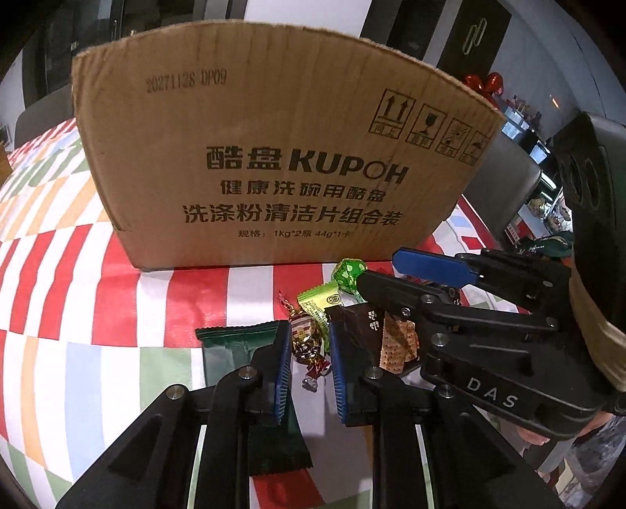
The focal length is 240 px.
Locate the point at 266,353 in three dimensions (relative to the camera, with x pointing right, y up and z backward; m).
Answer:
(-0.018, -0.035, -0.092)

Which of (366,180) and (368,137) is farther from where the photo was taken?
(366,180)

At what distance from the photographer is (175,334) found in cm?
13.3

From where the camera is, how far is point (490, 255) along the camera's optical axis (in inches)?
4.98

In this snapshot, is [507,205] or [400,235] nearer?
[400,235]

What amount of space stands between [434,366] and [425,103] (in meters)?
0.11

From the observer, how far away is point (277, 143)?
3.71 inches

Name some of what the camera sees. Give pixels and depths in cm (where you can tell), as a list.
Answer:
- dark green packet (235, 345): 12.8 cm
- brown KUPOH cardboard box (270, 157): 10.0 cm
- small foil-wrapped candy (307, 345): 13.4 cm
- light green candy (319, 304)

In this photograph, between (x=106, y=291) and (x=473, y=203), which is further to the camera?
(x=473, y=203)

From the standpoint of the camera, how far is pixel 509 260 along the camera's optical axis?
0.374 ft

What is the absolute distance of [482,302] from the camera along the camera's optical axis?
0.676ft

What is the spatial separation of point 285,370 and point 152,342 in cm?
10.1

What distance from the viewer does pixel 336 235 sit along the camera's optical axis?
0.16 metres

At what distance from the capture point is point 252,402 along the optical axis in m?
0.07

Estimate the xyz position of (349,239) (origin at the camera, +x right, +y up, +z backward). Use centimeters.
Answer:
(2.7, 1.8, -16.4)

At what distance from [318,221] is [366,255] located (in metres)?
0.06

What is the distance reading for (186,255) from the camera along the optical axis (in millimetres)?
144

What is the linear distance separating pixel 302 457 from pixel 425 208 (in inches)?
6.85
